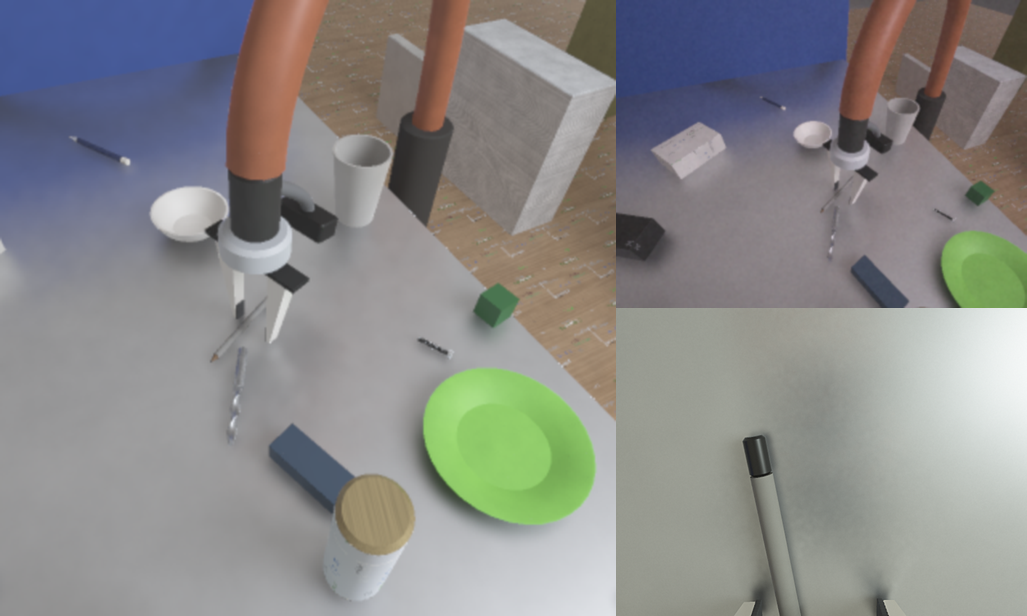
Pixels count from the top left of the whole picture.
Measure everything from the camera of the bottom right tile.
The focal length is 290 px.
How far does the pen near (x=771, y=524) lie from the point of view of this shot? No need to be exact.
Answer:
Roughly 101 millimetres.
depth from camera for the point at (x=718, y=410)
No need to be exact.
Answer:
Roughly 101 millimetres.
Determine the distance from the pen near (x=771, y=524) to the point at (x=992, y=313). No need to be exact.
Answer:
Roughly 102 millimetres.
